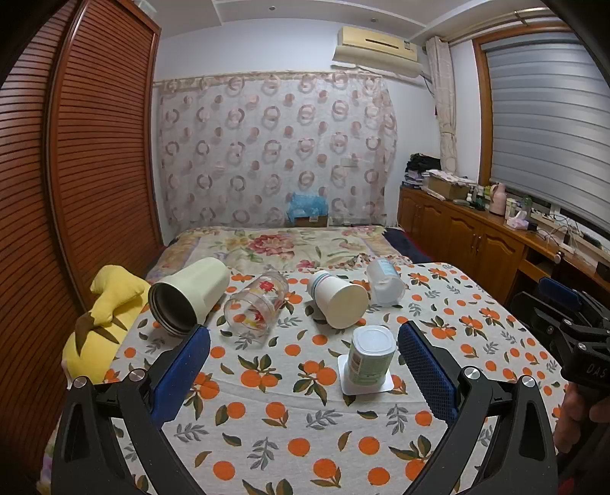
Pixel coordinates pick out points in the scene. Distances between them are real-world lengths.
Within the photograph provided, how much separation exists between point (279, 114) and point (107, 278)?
196.7cm

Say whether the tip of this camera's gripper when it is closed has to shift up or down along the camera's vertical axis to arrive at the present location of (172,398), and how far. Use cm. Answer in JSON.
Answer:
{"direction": "down", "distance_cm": 1.7}

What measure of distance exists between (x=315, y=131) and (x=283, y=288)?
6.597ft

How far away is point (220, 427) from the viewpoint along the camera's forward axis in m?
0.18

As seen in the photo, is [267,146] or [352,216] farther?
[352,216]

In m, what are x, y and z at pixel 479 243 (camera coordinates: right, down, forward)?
(1.175, -0.104, 1.258)

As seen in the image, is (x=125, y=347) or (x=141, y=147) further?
(x=141, y=147)

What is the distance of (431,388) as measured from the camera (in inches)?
2.81

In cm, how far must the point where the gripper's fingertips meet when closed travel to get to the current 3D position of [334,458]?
15.5

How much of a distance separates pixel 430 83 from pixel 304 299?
2.77 metres

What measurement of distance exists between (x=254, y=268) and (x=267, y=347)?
79.5 centimetres

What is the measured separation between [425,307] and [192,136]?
2.25m

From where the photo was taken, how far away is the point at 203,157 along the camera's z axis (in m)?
1.89

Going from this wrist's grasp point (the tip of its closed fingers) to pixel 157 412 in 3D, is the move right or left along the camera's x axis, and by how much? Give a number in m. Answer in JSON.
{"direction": "left", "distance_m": 0.048}

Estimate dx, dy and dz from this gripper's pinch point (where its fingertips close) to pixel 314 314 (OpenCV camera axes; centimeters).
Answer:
(1.5, 5.3, 23.2)

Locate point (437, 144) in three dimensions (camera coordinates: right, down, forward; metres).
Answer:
(1.460, -1.266, 2.064)

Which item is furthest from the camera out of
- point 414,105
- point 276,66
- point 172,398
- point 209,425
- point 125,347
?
point 414,105

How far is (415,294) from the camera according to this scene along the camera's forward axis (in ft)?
1.34

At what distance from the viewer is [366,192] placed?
7.204 feet

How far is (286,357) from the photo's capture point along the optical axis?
0.28 metres

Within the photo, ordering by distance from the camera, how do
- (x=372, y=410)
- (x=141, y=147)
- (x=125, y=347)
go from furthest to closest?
(x=141, y=147), (x=125, y=347), (x=372, y=410)

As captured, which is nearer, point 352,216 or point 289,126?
point 289,126

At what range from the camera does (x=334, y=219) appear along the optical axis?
2.29 meters

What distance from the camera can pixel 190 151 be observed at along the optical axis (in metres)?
1.84

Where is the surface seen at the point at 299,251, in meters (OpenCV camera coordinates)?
(-0.027, -0.042, 1.249)

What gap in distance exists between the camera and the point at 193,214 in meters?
2.10

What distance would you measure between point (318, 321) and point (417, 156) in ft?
7.36
